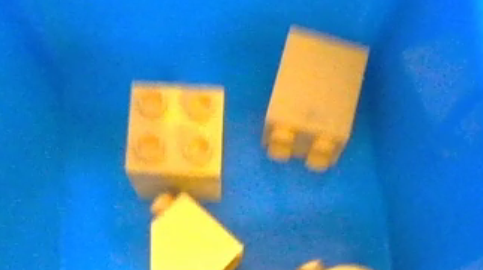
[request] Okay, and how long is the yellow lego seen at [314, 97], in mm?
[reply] 48 millimetres.
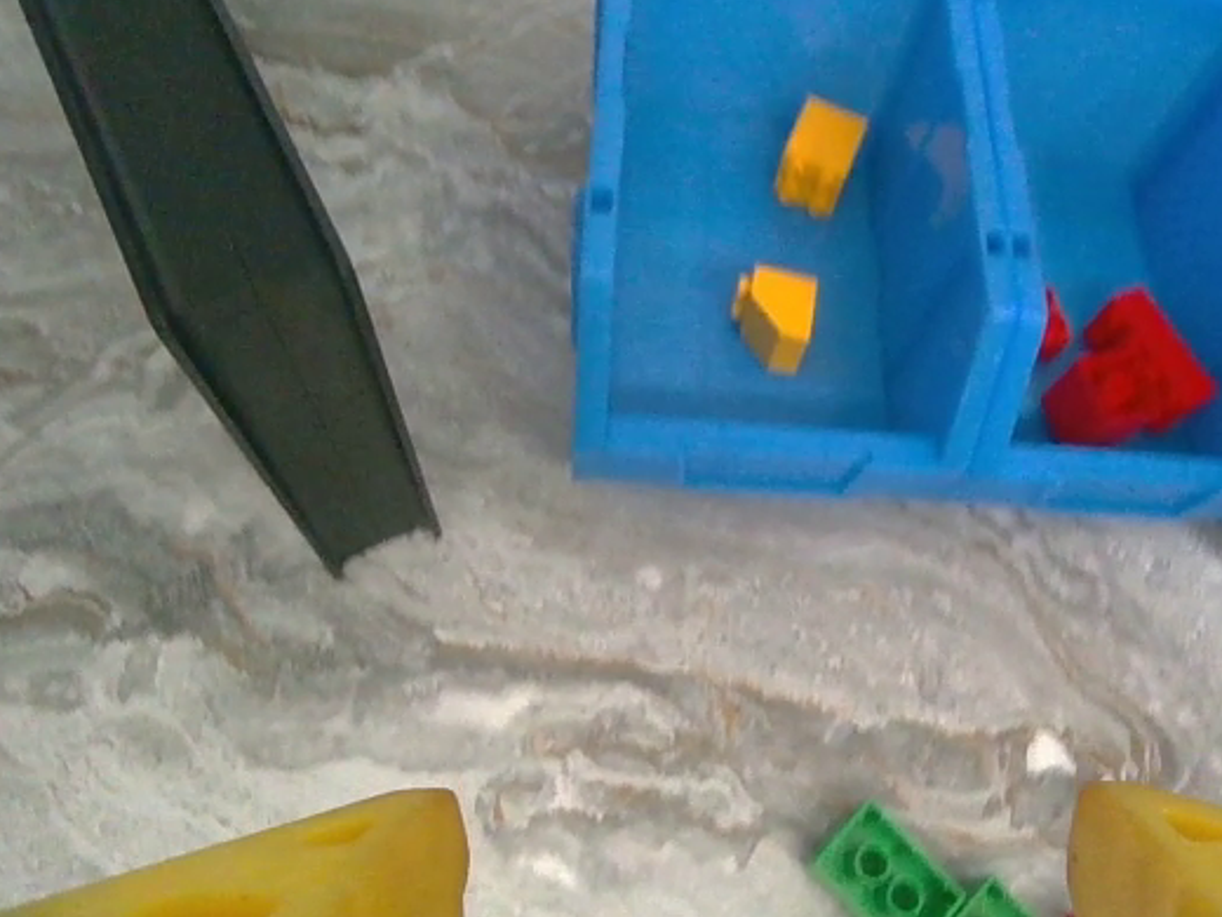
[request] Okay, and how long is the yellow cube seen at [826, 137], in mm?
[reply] 50 millimetres.
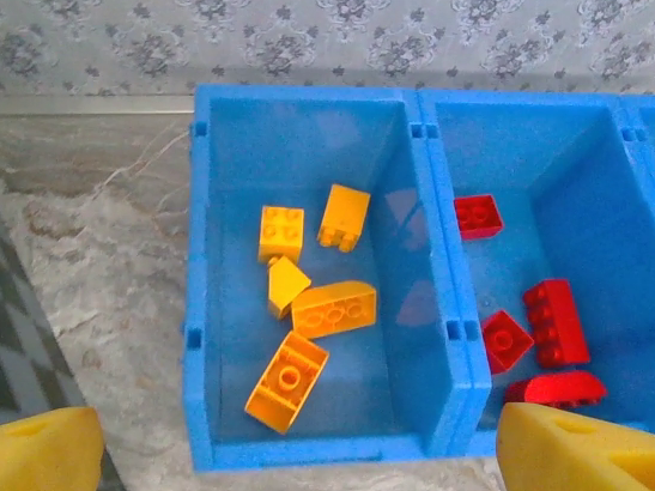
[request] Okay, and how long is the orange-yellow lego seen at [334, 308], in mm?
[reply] 65 millimetres.
